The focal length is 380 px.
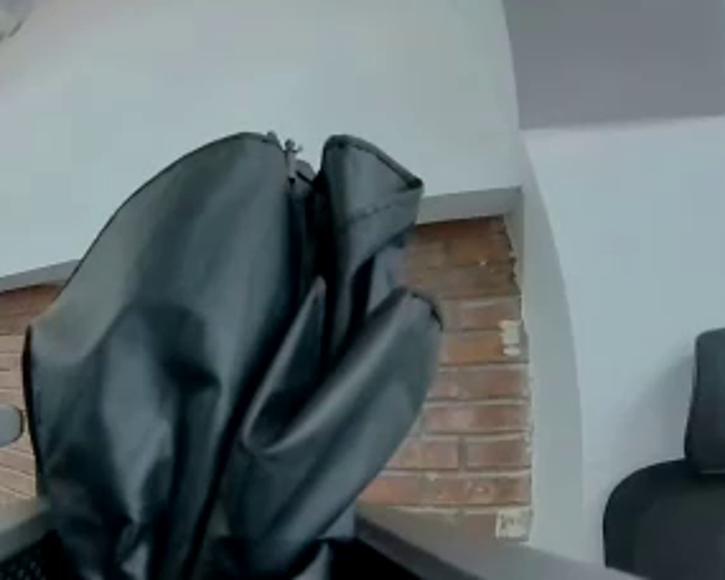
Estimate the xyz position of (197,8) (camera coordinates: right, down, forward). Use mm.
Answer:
(-369, -763, 832)

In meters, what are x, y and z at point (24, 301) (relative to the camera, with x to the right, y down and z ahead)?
(-0.956, 0.024, 0.809)

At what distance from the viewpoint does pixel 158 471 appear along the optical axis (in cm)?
6.5

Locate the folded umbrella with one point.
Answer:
[220, 349]

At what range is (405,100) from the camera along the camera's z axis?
26.58 inches

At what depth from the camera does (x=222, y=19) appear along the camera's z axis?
0.80 m

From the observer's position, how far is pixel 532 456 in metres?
0.63

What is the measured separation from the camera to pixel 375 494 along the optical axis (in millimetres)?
635

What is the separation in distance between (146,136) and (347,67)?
1.492 ft

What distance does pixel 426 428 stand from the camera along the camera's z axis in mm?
662

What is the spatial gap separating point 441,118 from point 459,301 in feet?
1.02

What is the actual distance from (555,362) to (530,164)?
27.7 centimetres

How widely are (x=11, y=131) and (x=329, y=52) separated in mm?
1044

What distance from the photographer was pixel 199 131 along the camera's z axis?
0.71 meters

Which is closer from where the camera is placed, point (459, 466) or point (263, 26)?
point (459, 466)

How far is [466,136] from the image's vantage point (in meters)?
0.65

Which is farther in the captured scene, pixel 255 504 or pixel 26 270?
pixel 26 270

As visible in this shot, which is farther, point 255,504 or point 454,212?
point 454,212
